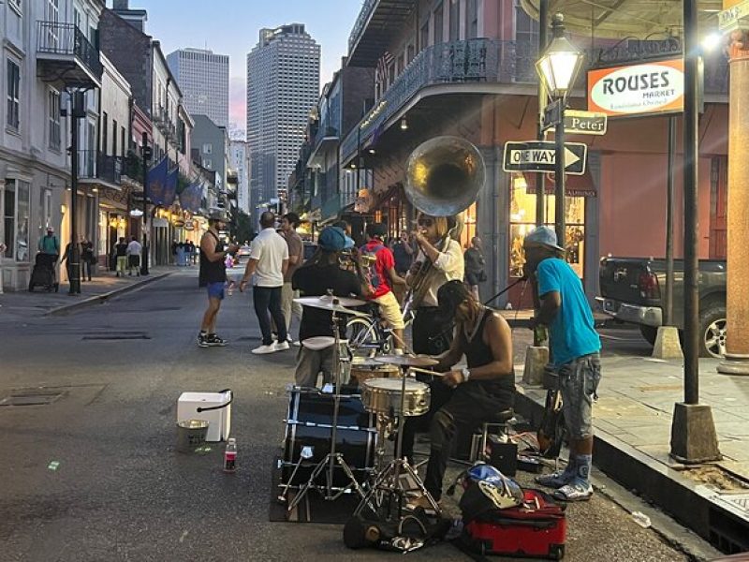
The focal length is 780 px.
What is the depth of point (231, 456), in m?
5.535
